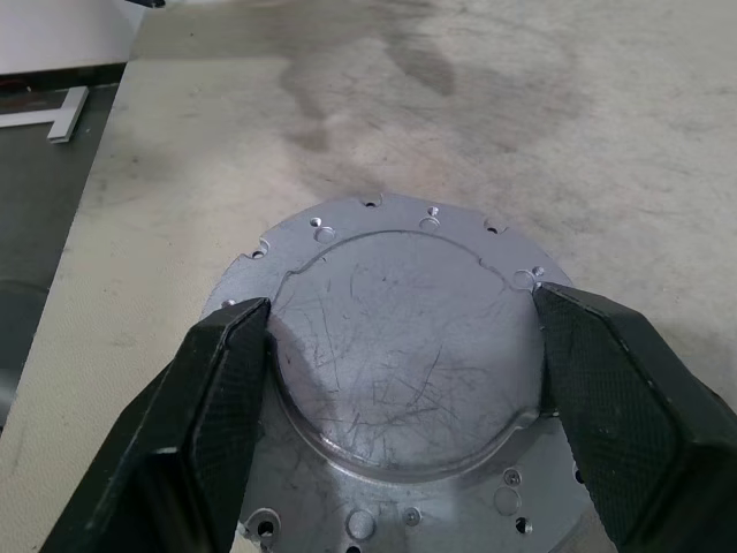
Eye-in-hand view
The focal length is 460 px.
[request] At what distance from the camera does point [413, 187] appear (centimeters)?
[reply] 17.1 cm
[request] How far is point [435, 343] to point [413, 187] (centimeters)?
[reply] 9.0 cm
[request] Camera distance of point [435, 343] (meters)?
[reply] 0.096 m
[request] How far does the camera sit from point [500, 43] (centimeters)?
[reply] 22.6 cm
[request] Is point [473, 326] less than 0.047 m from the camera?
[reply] no
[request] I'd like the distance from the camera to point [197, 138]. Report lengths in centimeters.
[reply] 19.8 cm
